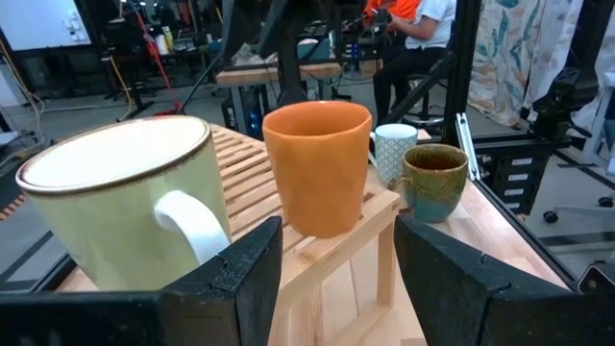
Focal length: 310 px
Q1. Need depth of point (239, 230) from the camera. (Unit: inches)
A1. 11.4 inches

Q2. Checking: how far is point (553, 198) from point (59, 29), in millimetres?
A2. 5498 millimetres

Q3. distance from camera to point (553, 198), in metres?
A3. 2.088 metres

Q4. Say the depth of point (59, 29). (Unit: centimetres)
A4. 386.3 centimetres

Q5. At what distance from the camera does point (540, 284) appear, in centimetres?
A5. 6.2 centimetres

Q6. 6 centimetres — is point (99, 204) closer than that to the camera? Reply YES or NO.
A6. NO

